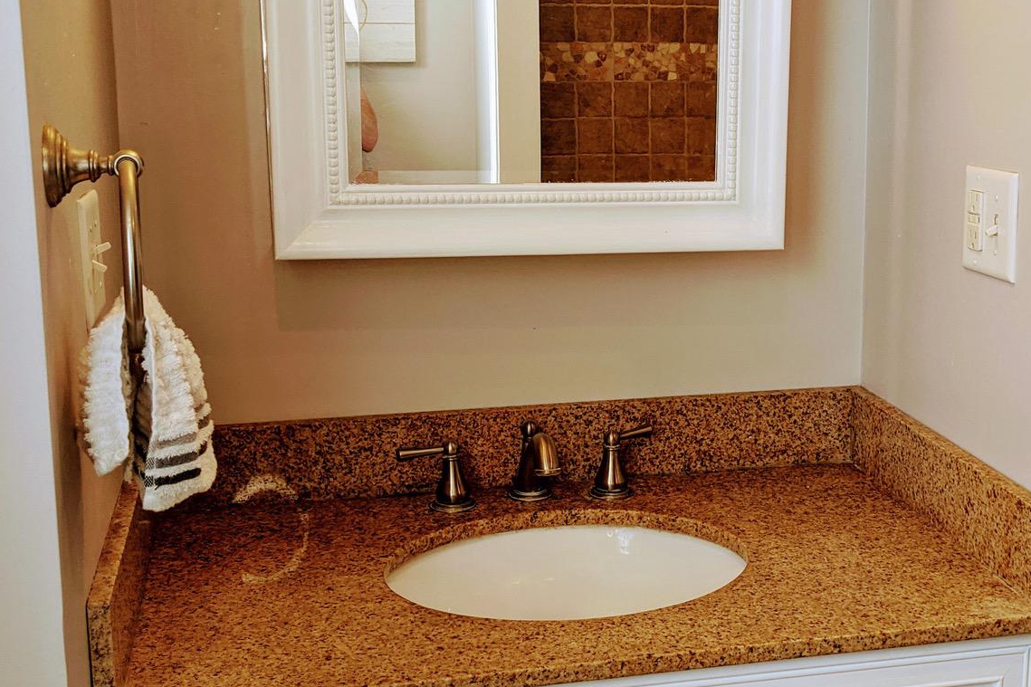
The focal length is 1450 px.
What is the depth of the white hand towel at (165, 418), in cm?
118.0
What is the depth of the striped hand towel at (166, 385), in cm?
118.0
